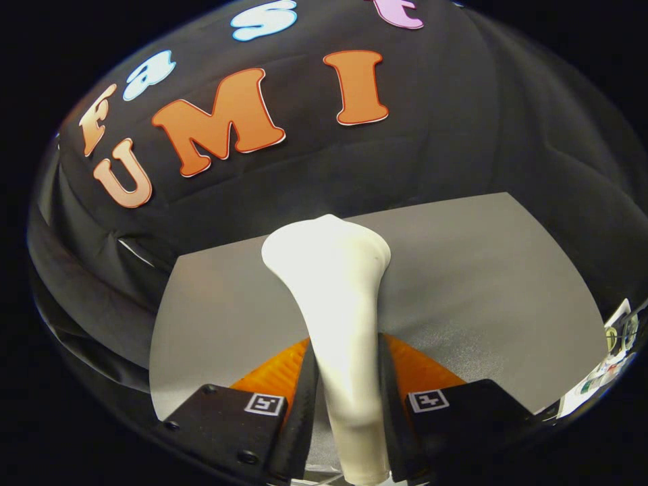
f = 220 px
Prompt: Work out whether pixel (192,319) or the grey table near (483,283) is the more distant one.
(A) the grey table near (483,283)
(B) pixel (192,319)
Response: (B)

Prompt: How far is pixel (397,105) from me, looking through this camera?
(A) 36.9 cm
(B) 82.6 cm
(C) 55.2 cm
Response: (C)

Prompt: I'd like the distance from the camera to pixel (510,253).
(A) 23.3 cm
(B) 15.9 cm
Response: (B)

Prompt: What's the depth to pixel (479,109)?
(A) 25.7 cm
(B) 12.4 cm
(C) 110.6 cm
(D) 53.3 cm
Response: (D)

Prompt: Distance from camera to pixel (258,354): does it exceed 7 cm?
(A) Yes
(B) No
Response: (A)

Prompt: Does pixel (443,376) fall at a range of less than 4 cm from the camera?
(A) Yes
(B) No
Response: (B)

